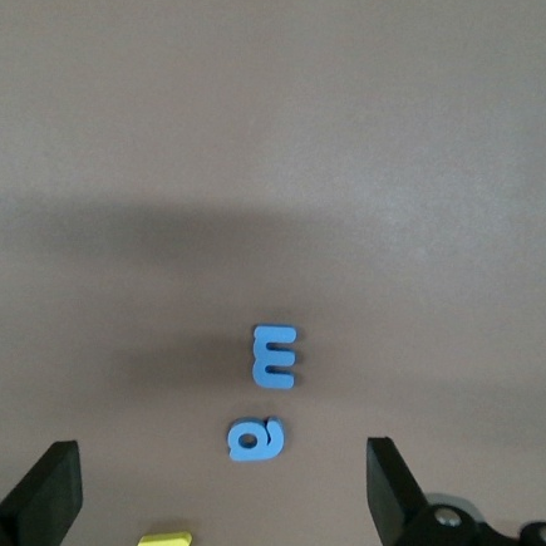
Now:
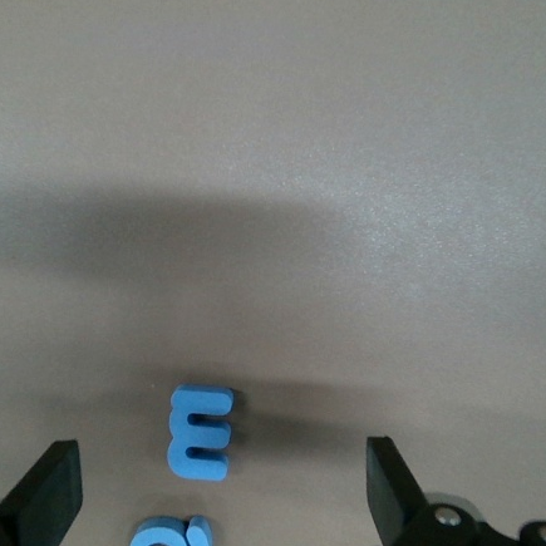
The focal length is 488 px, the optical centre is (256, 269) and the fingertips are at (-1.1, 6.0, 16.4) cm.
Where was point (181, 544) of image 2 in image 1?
[263, 433]
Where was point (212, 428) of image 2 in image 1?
[283, 352]
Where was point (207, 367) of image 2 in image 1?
[277, 310]
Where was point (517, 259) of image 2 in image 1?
[492, 229]
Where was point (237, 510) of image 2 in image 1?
[301, 410]
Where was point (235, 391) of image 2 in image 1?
[298, 326]
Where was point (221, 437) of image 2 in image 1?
[289, 358]
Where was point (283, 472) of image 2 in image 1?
[332, 383]
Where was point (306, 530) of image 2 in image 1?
[350, 423]
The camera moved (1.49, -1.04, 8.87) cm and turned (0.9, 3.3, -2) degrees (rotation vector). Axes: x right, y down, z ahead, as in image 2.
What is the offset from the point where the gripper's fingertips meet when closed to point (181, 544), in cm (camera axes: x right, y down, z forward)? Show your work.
Match in image 1: (263, 433)
Lens distortion: small
With the camera's turn undone = (263, 433) rotated by (-0.9, -3.3, 2) degrees = (229, 441)
Parallax in y = 441 - 544 = -103 px
Pixels from centre = 441 - 269 = 172 px
Depth = (focal length * move down - pixels from centre * move ahead) / parallax = (488 * (-1.04) - 172 * 8.87) / (-103) = (-507.52 - 1525.64) / (-103) = -2033.16 / (-103) = 19.7 cm
Right of the camera ~ -3.1 cm
Down from the camera ~ 11.2 cm
From the fingertips = (right, down, depth) - fingertips = (-3.1, 11.2, 19.7) - (-1.1, 6.0, 16.4) = (-2.0, 5.2, 3.3) cm
Would closing now pinch that exact spot? no
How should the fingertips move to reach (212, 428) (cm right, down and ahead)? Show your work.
Match in image 1: (283, 352)
Lens distortion: small
With the camera's turn undone = (283, 352) rotated by (-0.9, -3.3, 2) degrees = (252, 360)
Parallax in y = 360 - 428 = -68 px
Pixels from centre = 360 - 269 = 91 px
Depth = (focal length * move down - pixels from centre * move ahead) / parallax = (488 * (-1.04) - 91 * 8.87) / (-68) = (-507.52 - 807.17) / (-68) = -1314.69 / (-68) = 19.3 cm
Right of the camera = (x - centre x) * depth / focal length = (212 - 256) * 19.3 / 488 = -1.7 cm
Down from the camera = (y - centre y) * depth / focal length = (428 - 269) * 19.3 / 488 = 6.3 cm
From the fingertips = (right, down, depth) - fingertips = (-1.7, 6.3, 19.3) - (-1.1, 6.0, 16.4) = (-0.6, 0.3, 2.9) cm
Would closing now pinch that exact spot? no
